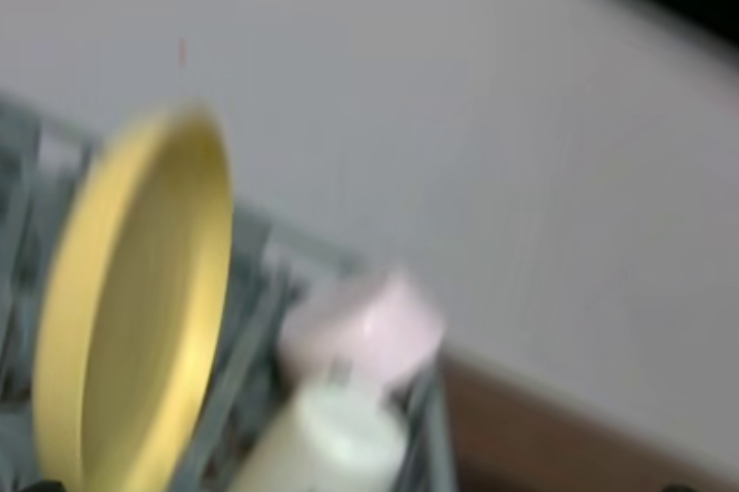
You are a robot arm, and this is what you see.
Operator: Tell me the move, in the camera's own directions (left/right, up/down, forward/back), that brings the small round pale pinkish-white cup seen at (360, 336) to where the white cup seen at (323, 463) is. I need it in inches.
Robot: 0.7 inches left, then 2.0 inches down, then 4.3 inches back.
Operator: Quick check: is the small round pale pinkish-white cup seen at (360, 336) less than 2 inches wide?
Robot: No.
